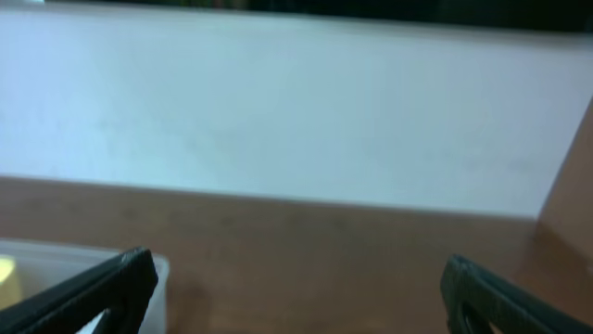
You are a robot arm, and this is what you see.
The distance between the camera and the spot at pixel (517, 250) comes out to 566mm.
The camera sees the spot at pixel (351, 70) at a depth of 580mm.
The z-distance from the camera to the spot at pixel (21, 228) is 524mm.
Seen from the camera, of the spot at pixel (471, 289) and the spot at pixel (398, 276) the further one is the spot at pixel (398, 276).
In camera coordinates, the spot at pixel (513, 263) has a depth of 526mm.
From the lens, the spot at pixel (294, 313) is about 400mm away.
